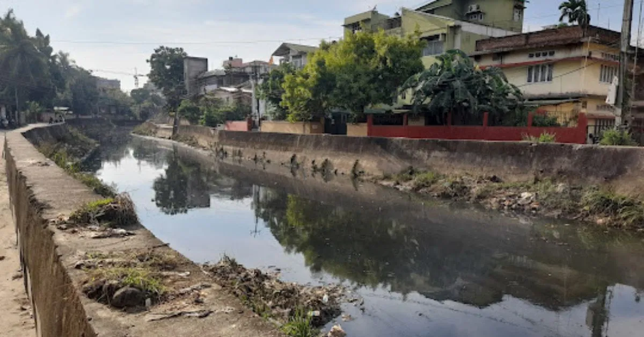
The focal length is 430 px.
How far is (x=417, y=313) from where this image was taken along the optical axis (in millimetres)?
6055

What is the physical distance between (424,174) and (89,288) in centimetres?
1362

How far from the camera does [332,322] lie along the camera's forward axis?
18.5 ft

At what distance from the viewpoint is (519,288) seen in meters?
6.86

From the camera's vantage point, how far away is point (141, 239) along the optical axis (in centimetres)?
422

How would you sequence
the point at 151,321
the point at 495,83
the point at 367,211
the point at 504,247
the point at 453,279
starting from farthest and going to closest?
the point at 495,83
the point at 367,211
the point at 504,247
the point at 453,279
the point at 151,321

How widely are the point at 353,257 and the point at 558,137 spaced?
9348 millimetres

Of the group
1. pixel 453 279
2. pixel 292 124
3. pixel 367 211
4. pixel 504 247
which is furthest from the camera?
pixel 292 124

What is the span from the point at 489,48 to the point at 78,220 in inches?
800

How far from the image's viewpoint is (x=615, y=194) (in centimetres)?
1044

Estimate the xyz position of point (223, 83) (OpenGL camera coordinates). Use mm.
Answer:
(-10762, 9237, -47000)

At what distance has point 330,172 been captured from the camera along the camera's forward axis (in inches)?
798

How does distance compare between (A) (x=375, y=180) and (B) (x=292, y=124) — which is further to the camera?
(B) (x=292, y=124)

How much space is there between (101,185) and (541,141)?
1239cm

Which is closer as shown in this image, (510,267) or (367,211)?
(510,267)

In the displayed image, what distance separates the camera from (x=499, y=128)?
603 inches

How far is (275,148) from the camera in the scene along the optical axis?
82.3ft

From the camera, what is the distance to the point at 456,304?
634 cm

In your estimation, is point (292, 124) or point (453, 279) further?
point (292, 124)

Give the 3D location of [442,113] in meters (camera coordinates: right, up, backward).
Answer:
(5.13, 2.34, -18.33)

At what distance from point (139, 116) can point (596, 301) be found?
64.9 meters

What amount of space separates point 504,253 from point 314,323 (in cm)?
488

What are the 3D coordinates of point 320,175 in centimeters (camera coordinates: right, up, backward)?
(-9, -34, -1991)
